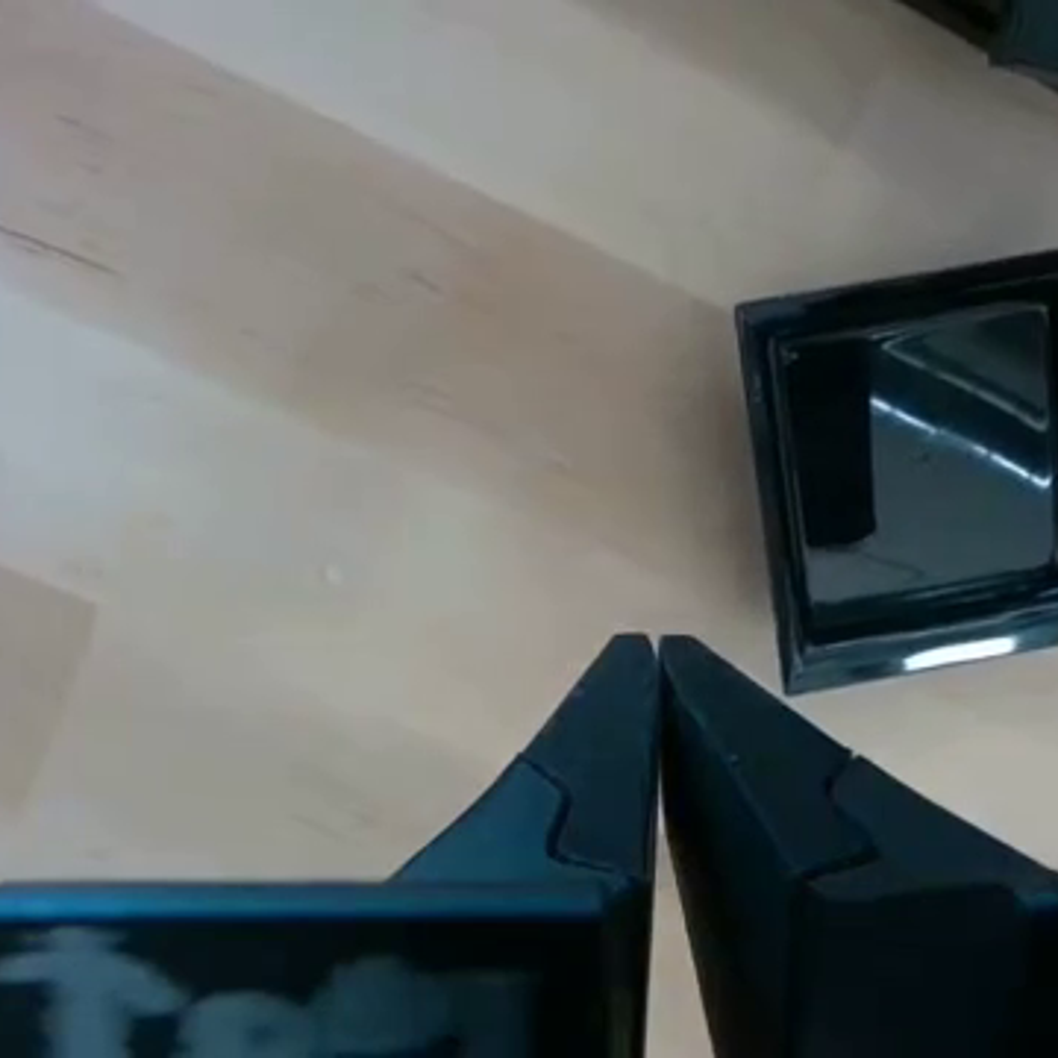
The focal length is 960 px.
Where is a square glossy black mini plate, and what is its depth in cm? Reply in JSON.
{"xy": [947, 383], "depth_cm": 15.7}
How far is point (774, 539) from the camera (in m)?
0.15
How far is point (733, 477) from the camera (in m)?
0.16
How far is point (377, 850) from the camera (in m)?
0.17
